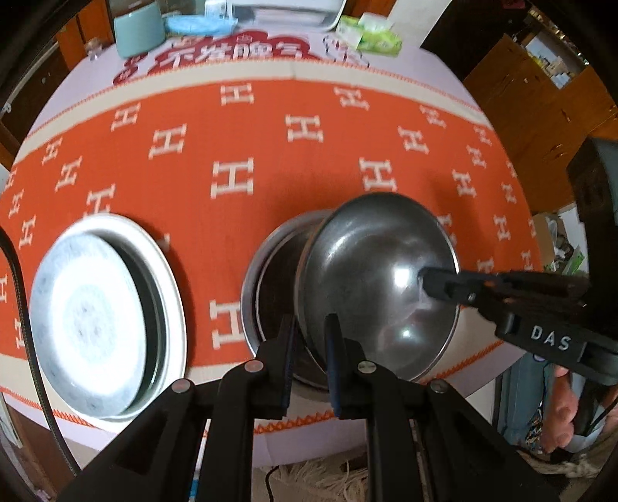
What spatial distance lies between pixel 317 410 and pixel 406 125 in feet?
1.345

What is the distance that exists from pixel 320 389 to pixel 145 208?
0.240 m

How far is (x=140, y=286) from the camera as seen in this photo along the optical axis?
164 millimetres

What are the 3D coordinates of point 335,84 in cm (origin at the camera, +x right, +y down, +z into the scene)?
(4.5, -28.6, 30.4)

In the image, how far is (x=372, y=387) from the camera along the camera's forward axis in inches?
2.61

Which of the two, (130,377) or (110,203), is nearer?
(130,377)

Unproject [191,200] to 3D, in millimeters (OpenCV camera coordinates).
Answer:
(-119, -63, 218)

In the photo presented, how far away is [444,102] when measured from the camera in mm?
372

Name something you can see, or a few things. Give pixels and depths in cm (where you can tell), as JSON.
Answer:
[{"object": "steel bowl", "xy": [376, 281], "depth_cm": 13.9}, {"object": "cloth", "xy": [270, 162], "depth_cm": 24.6}, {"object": "white plate", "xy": [88, 309]}, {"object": "table", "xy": [232, 155], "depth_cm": 23.9}]

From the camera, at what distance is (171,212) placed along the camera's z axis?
0.211 meters

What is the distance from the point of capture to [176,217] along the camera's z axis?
0.693 feet

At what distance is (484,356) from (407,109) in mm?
418

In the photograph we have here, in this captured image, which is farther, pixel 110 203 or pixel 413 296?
pixel 110 203

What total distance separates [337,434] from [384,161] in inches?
12.86

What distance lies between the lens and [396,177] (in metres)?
0.279

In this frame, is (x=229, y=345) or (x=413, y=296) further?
(x=229, y=345)

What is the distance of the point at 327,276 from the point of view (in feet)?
0.412

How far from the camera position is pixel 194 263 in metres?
0.206
